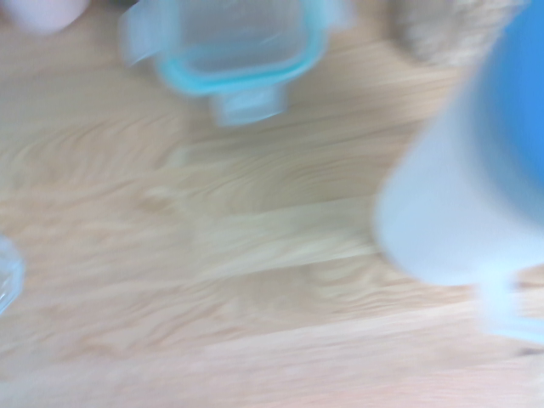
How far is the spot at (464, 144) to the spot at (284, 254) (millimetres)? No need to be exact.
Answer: 220 millimeters
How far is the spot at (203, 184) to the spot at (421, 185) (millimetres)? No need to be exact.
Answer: 203 millimeters
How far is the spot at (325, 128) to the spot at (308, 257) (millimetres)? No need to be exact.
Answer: 116 millimeters
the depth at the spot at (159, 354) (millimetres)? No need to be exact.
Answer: 413 millimeters
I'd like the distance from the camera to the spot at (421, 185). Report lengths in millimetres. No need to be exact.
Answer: 305 millimeters
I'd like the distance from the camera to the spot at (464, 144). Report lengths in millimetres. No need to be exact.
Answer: 241 millimeters
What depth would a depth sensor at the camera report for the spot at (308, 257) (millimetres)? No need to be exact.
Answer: 433 millimeters
